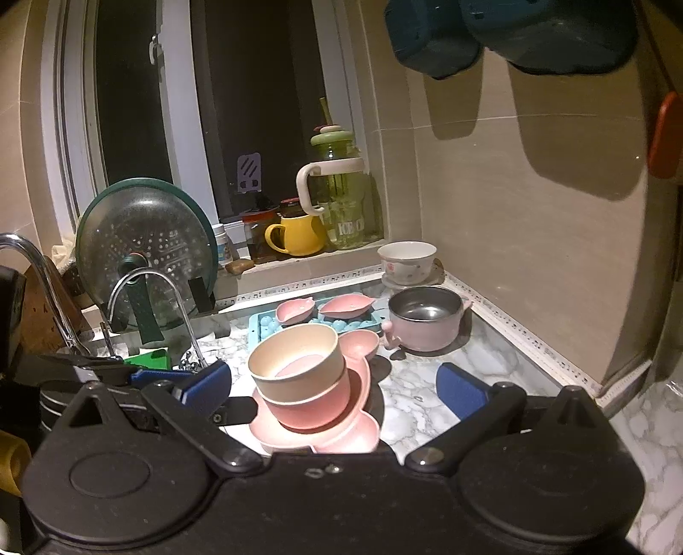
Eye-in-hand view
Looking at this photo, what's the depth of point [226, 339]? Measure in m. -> about 0.628m
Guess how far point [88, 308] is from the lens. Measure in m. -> about 0.562m
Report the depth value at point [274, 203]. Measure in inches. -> about 25.3in
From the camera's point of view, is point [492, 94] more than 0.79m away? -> no
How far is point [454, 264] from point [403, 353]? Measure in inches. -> about 7.8in
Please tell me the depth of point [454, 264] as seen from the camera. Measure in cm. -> about 56.7cm
